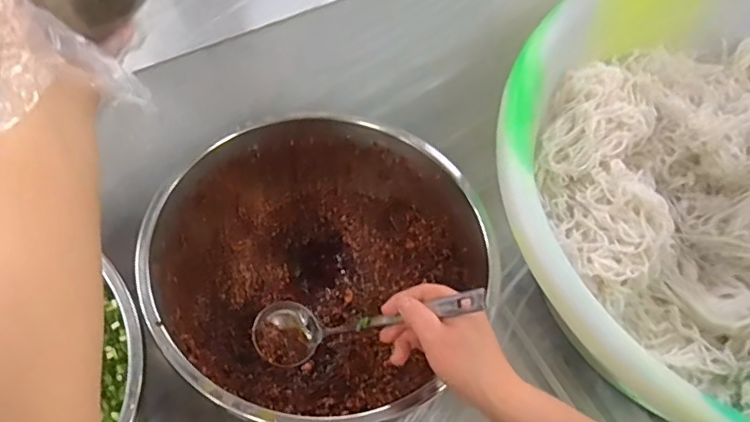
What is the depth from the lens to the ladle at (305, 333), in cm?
48.8
